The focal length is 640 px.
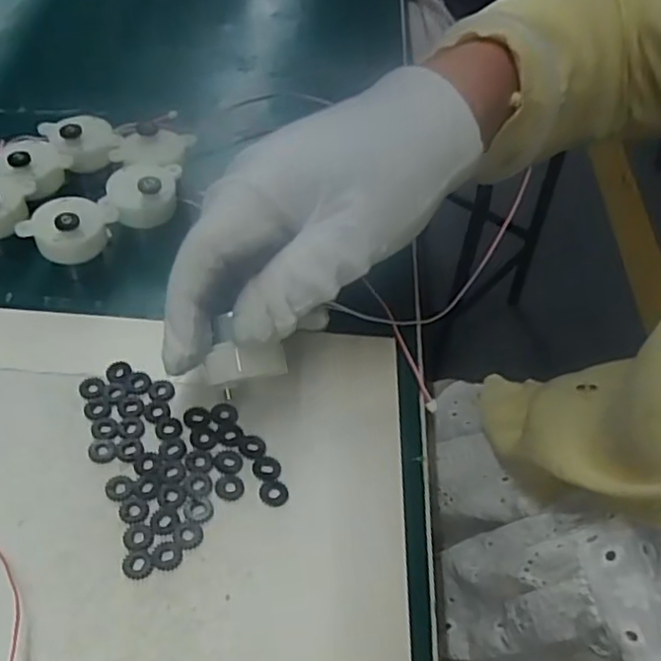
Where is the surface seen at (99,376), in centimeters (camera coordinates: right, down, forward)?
(-9.8, 2.0, 25.9)

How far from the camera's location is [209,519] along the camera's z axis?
218 millimetres

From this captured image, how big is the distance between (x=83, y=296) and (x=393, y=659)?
206 mm

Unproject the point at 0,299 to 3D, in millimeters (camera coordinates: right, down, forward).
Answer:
(-152, -13, 283)

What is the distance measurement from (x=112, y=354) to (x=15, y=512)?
0.080 m

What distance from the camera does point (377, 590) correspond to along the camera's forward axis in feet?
0.678

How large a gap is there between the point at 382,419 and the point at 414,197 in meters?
0.085

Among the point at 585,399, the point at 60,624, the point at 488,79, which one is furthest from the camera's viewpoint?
the point at 585,399

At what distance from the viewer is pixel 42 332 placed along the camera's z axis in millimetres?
274

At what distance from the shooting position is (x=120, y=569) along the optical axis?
20.3cm

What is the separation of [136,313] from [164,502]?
0.102 metres

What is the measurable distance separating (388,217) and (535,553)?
0.169 metres

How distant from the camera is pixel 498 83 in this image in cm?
30.0

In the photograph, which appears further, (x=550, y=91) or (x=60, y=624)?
(x=550, y=91)

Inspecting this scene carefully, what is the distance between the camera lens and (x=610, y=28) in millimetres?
355

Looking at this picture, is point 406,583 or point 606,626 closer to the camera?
point 406,583

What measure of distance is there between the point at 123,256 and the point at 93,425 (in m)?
0.096

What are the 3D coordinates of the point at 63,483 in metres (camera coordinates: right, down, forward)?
(-0.100, 0.058, 0.223)

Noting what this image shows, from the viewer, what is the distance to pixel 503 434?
16.50 inches

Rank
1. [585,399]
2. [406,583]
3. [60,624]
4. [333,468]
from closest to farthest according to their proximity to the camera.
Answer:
[60,624], [406,583], [333,468], [585,399]

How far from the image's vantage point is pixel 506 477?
0.400 metres

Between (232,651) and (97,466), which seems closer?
(232,651)

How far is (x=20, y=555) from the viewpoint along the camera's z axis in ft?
0.662
